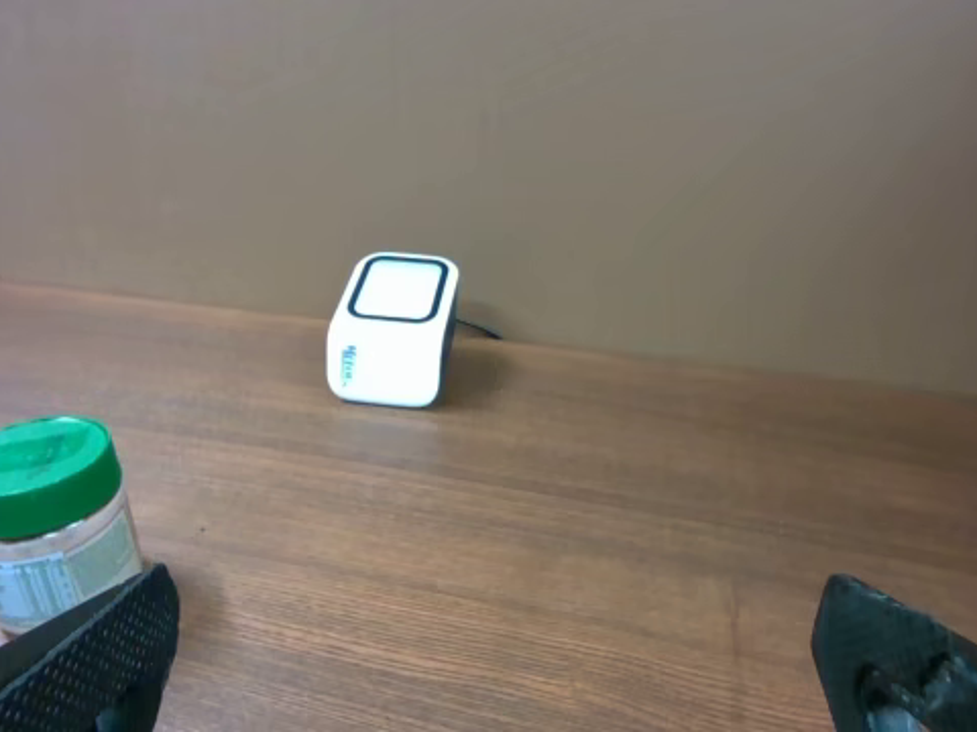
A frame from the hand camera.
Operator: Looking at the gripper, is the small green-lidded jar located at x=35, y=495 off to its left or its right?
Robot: left
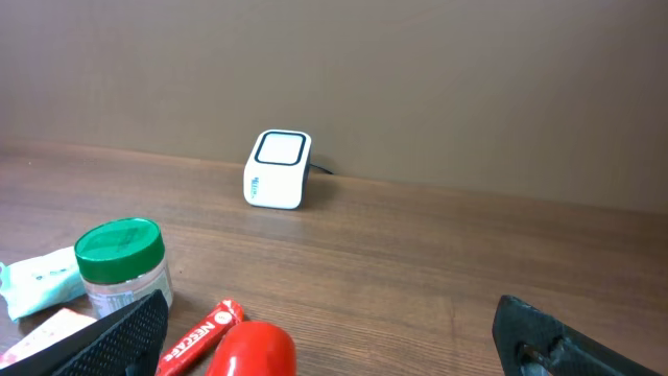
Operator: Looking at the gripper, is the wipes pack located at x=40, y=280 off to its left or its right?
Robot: left
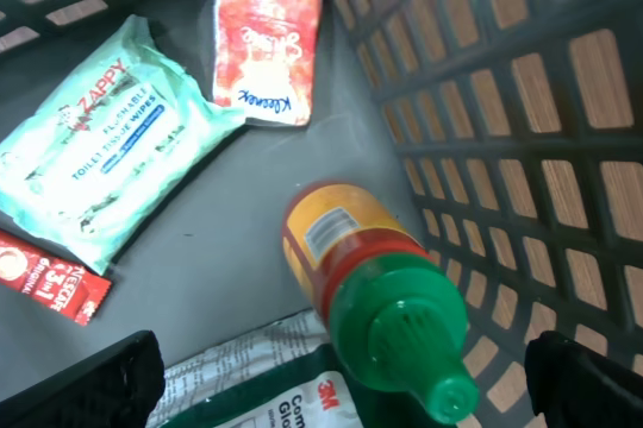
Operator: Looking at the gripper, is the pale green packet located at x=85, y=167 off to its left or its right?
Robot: left
